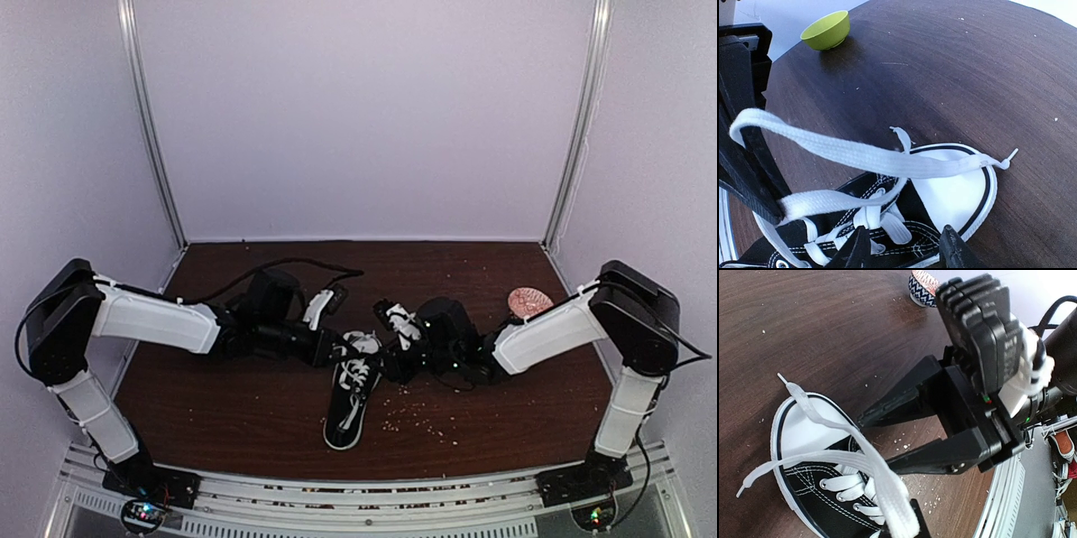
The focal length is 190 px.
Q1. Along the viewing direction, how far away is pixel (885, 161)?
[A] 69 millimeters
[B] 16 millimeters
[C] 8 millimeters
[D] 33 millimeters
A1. A

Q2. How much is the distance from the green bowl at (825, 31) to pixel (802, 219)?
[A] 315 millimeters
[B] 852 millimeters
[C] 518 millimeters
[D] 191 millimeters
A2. A

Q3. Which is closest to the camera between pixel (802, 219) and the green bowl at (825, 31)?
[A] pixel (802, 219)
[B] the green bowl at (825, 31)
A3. A

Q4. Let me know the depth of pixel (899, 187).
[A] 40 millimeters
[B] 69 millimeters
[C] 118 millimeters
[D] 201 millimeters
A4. C

